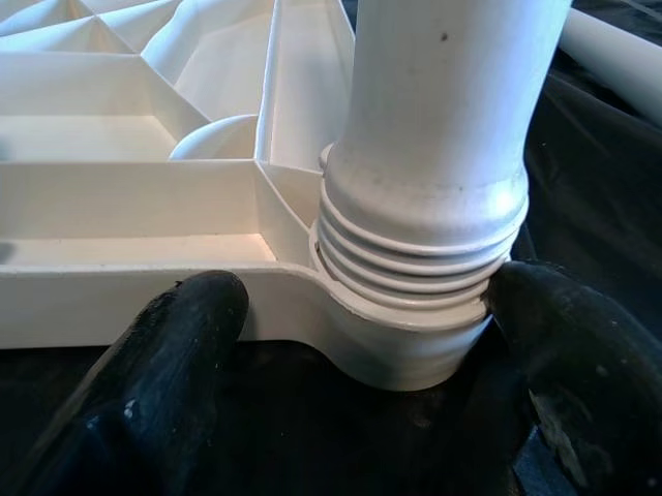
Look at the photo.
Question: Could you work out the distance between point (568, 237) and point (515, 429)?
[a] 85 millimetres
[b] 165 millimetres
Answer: a

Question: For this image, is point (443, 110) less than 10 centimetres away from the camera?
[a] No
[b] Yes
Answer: b

